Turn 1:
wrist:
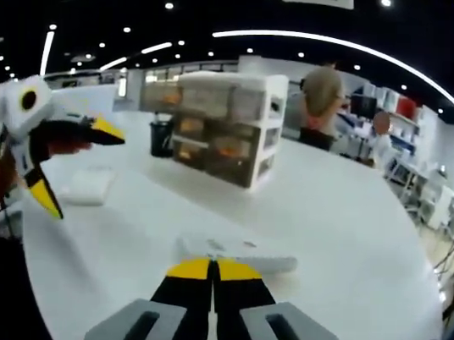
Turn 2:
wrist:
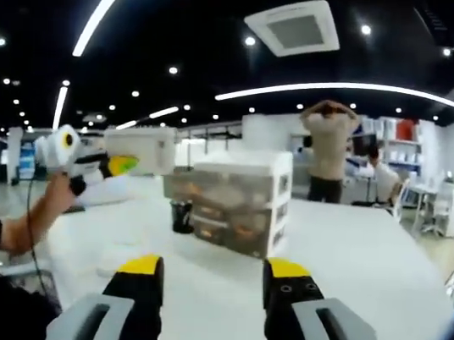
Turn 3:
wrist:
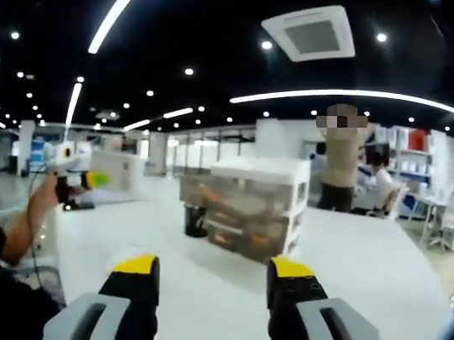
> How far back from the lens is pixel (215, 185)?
328 millimeters.
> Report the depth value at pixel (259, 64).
2680 millimeters.
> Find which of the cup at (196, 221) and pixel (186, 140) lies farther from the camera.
Pixel (186, 140).
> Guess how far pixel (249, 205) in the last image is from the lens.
296 millimeters.
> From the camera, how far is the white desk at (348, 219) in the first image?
305 millimeters.
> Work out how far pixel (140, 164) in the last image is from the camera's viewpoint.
337 millimeters.
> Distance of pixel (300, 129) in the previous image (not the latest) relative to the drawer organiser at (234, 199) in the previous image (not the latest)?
4926 millimeters.
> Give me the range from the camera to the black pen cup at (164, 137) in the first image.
483 millimeters.
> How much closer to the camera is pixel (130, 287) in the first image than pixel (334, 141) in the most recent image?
1370 millimeters.
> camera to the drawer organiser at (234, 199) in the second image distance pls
412 millimeters.
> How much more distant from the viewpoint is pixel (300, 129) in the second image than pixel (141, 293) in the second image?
4655 millimeters.
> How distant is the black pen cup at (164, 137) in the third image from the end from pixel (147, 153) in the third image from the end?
78 millimeters.
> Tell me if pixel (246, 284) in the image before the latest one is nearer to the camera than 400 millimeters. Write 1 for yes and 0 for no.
1
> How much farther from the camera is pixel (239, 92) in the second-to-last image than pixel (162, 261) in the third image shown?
3344 millimeters.
